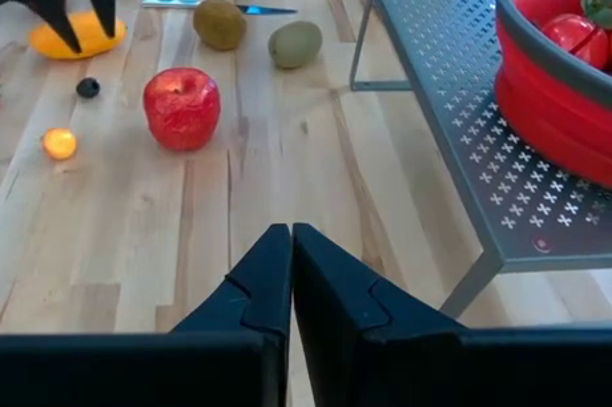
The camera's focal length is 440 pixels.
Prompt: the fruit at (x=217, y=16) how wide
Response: about 0.070 m

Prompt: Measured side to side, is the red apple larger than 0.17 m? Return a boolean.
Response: false

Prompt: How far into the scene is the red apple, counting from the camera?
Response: about 0.408 m

